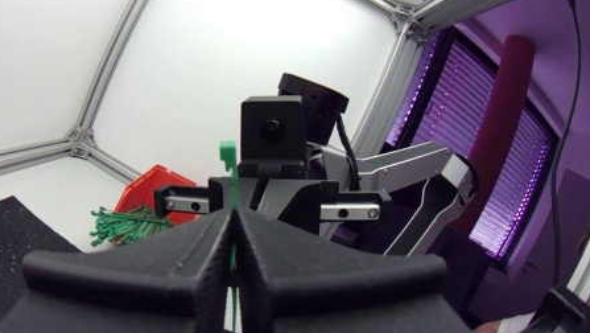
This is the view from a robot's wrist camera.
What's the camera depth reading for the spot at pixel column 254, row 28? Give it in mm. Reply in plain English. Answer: I'd say 717 mm.
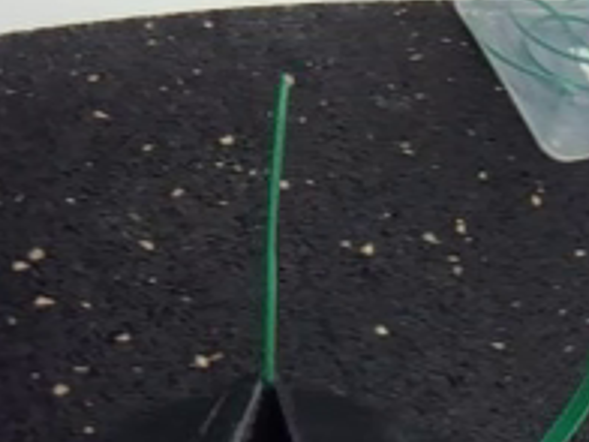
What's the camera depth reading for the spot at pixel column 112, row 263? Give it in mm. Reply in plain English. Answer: I'd say 284 mm.
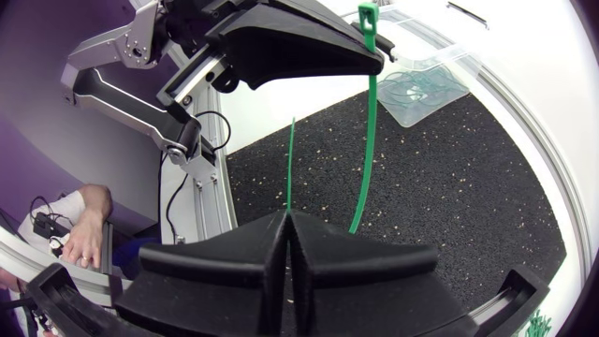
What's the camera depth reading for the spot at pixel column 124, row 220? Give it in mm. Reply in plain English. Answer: I'd say 1243 mm.
